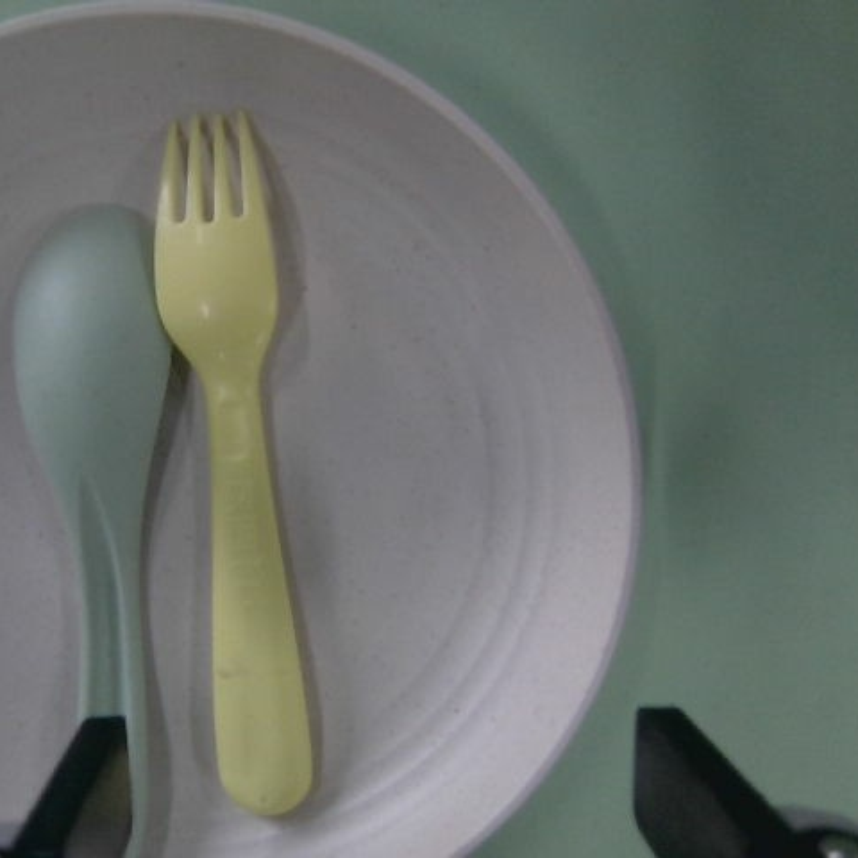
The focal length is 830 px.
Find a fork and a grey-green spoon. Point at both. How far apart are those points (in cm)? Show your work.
Fork: at (217, 294), depth ≈ 17.3 cm
Grey-green spoon: at (90, 344), depth ≈ 17.4 cm
Difference across the image ≈ 2.9 cm
Depth difference = 17.4 - 17.3 = 0.1 cm
Distance = sqrt(difference across the image^2 + depth difference^2) = sqrt(2.9^2 + 0.1^2) = 2.9 cm
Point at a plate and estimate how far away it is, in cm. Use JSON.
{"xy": [451, 410], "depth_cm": 18.6}
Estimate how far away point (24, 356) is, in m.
0.18
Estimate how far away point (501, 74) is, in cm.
18.1
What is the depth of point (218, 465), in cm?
18.3
